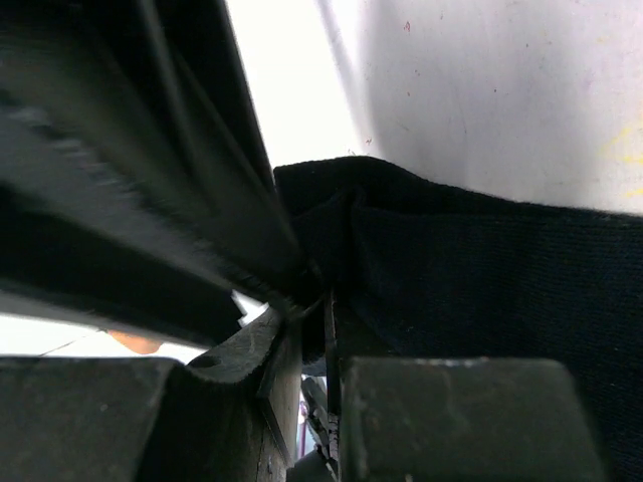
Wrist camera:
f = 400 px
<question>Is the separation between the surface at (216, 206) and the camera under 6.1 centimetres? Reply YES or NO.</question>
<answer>NO</answer>
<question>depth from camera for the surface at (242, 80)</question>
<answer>Approx. 9.0 centimetres</answer>
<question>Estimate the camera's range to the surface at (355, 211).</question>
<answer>Approx. 12.5 centimetres</answer>
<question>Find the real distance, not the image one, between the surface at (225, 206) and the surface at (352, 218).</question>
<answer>Approx. 5.5 centimetres</answer>
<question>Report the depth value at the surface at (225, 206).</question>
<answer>Approx. 8.0 centimetres</answer>
